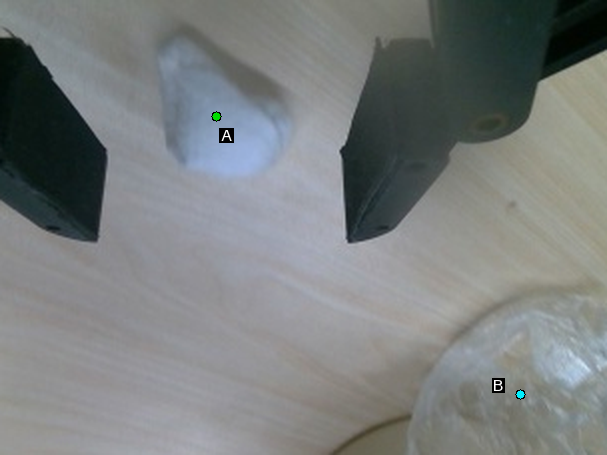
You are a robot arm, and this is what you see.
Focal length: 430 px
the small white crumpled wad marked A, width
Around 0.043 meters, I'd say.
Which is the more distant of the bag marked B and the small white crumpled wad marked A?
The bag lies farther out.
